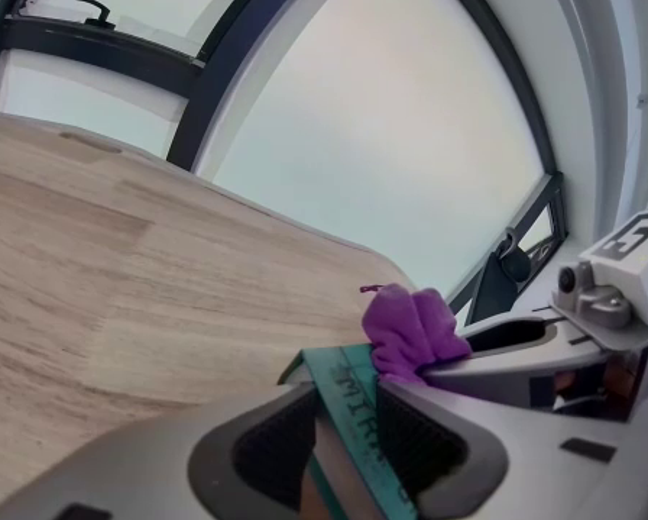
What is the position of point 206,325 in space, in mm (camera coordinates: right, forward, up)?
(-77, 130, -41)

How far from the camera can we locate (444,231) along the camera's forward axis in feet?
3.35

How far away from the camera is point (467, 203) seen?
956 millimetres

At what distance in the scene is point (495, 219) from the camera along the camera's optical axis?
106.1cm

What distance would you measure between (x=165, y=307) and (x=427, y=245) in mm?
1128

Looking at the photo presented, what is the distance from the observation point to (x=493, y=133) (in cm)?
76.7

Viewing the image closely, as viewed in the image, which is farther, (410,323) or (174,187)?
(174,187)

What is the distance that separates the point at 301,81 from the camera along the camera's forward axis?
57.1 centimetres

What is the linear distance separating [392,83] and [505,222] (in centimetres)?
107.7

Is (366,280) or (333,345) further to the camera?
(366,280)

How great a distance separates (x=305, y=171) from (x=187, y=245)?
62.6 cm

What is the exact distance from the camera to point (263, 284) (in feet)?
0.65

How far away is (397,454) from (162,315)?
150 mm

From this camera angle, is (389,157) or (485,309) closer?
(485,309)

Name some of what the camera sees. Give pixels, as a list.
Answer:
- worktop [52,271]
- green book [376,494]

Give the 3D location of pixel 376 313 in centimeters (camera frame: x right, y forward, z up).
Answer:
(3.3, 13.2, -3.4)

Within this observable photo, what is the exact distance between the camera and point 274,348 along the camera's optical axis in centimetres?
14.5

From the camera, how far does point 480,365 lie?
9.1 centimetres
